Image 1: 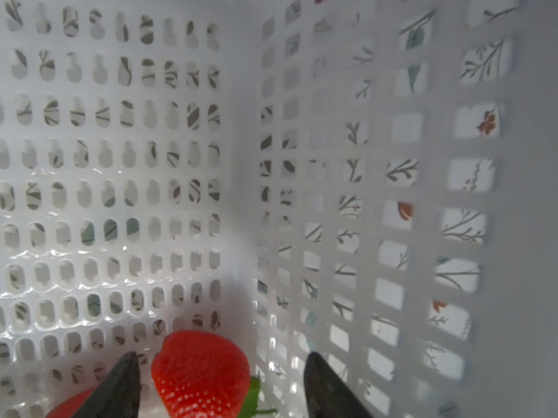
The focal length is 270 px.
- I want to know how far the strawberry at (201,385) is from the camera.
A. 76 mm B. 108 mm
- B. 108 mm
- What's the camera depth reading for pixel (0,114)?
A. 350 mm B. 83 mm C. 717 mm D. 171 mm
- B. 83 mm
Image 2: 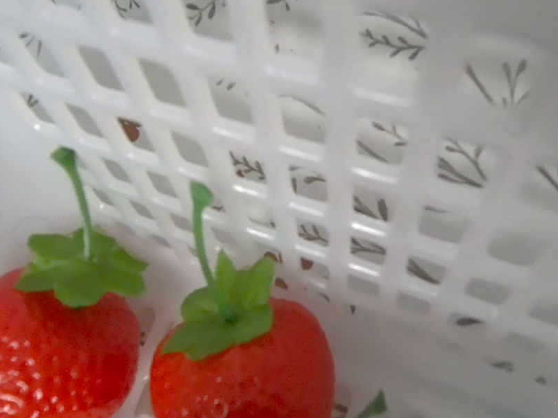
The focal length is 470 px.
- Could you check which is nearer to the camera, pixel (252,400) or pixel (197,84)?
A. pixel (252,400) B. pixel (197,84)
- B. pixel (197,84)
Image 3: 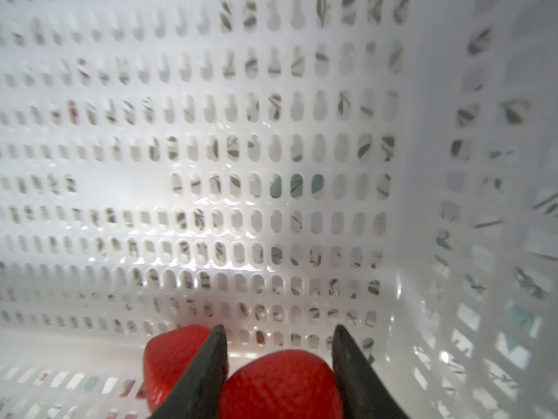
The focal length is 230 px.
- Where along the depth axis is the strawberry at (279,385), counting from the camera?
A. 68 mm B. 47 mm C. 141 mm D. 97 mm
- A. 68 mm
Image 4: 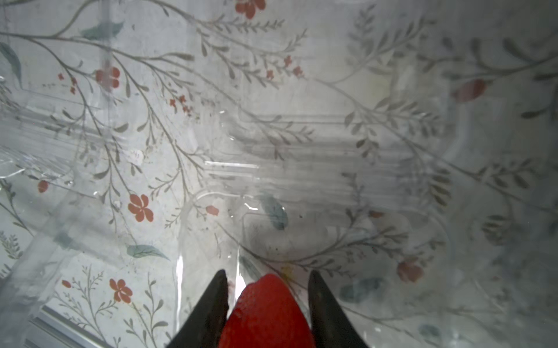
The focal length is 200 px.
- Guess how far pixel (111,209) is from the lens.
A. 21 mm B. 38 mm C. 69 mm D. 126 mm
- D. 126 mm
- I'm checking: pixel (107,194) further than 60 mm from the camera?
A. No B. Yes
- B. Yes
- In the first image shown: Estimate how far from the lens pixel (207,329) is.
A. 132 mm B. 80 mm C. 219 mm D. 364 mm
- A. 132 mm
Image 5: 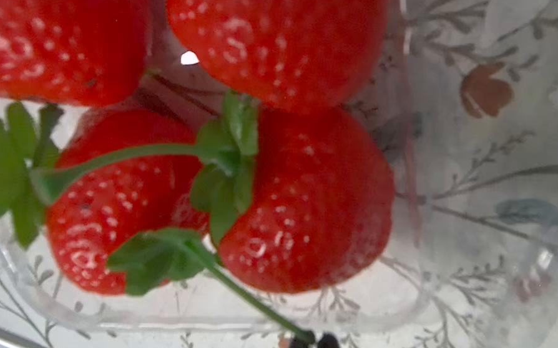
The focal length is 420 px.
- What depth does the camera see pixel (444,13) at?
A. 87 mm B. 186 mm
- A. 87 mm
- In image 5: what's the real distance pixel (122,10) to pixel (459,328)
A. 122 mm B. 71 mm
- A. 122 mm
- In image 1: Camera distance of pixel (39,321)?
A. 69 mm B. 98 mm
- B. 98 mm
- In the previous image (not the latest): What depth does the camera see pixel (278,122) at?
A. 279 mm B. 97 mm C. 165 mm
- B. 97 mm
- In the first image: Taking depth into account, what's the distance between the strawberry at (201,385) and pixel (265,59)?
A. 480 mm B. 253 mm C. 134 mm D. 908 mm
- C. 134 mm
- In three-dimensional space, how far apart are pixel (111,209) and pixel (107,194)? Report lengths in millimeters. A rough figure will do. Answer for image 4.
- 10 mm
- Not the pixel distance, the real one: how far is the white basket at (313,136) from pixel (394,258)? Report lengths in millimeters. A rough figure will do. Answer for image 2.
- 28 mm
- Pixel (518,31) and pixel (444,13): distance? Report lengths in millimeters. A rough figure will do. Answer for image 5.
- 17 mm
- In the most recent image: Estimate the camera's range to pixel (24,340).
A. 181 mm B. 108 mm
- A. 181 mm
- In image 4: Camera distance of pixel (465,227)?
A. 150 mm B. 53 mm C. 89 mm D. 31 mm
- C. 89 mm
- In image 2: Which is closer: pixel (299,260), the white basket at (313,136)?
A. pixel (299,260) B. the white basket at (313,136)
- B. the white basket at (313,136)
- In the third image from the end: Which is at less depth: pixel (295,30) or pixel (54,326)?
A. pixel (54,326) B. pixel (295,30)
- B. pixel (295,30)
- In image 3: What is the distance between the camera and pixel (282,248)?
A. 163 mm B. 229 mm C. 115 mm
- C. 115 mm
